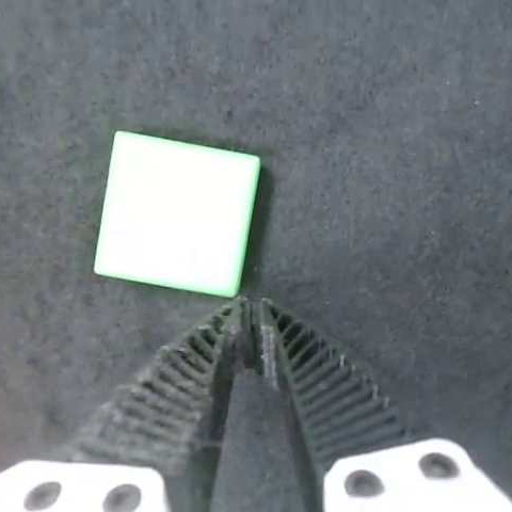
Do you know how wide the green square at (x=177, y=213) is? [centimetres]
3.6 centimetres
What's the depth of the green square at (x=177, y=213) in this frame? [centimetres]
12.0 centimetres
